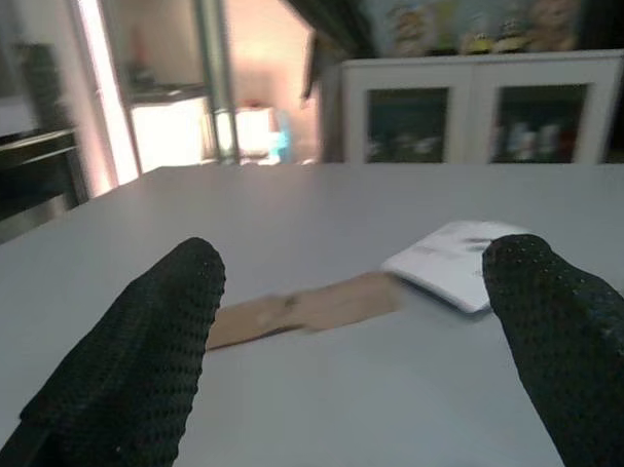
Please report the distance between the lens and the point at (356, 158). 119.9 cm
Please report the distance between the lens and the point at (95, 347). 6.3 cm
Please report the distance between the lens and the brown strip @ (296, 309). 33.9 cm
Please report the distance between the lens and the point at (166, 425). 7.0 cm
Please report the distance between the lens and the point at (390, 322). 32.1 cm
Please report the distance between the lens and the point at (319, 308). 34.1 cm
